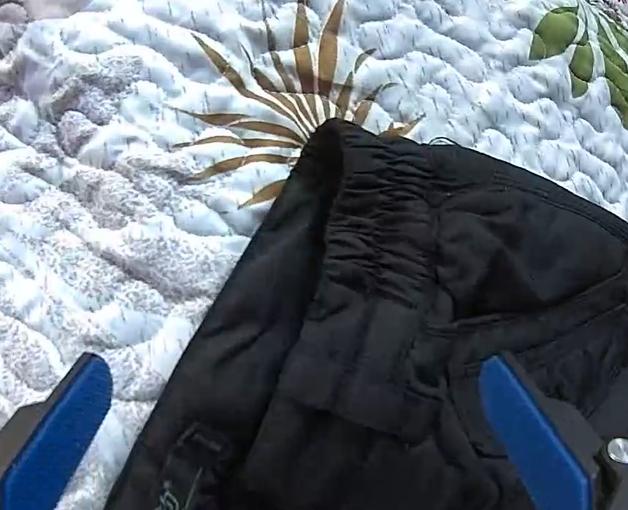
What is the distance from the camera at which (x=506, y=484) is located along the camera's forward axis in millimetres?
149

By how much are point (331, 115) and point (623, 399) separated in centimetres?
19.4

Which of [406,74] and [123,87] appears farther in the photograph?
[406,74]

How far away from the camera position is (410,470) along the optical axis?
14.7 centimetres

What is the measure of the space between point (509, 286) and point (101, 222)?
0.147 metres

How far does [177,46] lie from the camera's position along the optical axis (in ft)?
0.464

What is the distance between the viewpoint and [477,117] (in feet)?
0.550

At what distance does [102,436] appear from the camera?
126 millimetres

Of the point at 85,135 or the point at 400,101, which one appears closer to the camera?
the point at 85,135

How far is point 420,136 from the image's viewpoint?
161 millimetres

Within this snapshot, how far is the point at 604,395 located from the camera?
0.173 meters

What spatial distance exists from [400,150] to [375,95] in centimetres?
2.3

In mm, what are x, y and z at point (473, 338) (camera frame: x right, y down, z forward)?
(59, 31, 157)

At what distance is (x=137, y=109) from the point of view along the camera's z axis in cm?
13.7

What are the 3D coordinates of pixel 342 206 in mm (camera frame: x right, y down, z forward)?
(10, -17, 151)

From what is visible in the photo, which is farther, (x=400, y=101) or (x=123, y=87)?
(x=400, y=101)

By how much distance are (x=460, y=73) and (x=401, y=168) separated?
0.177 ft

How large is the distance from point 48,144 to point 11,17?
0.195 feet

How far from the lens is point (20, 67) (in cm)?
12.5

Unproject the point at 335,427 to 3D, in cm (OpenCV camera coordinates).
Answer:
(0.8, 5.8, 14.3)

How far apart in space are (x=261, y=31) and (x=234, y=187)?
0.061m
